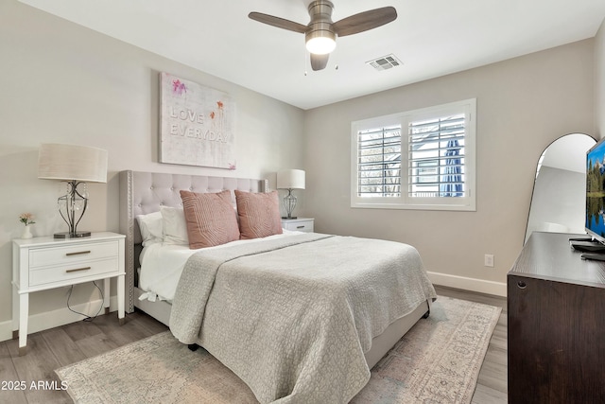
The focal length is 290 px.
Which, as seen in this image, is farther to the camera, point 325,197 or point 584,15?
point 325,197

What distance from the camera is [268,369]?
133 cm

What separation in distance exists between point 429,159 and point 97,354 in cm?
356

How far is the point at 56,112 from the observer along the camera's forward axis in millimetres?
2303

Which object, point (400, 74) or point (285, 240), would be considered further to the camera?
point (400, 74)

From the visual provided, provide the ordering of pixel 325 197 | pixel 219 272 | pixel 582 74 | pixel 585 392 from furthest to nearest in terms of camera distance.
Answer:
pixel 325 197 → pixel 582 74 → pixel 219 272 → pixel 585 392

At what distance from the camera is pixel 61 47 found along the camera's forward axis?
2.33m

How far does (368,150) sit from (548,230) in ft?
6.98

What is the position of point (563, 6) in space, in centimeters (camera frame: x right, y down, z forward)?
(193, -145, 212)

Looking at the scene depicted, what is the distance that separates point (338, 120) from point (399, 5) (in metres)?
2.18

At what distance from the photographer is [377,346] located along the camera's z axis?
65.7 inches

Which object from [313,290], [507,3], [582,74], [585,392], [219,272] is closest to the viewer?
[585,392]

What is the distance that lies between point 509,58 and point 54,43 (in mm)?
4139

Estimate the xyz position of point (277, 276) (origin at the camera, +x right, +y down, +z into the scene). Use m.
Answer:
(-0.13, 0.40, 1.53)

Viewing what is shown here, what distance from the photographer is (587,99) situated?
8.43 feet

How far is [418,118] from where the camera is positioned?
3500 millimetres

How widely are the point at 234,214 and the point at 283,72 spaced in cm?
173

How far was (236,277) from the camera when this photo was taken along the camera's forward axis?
1667 mm

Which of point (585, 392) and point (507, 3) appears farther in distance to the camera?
point (507, 3)

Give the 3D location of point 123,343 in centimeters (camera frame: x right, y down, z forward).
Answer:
(-126, 100, 202)

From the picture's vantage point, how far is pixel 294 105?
4.50 metres

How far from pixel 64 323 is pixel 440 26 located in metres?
3.93

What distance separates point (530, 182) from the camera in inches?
112
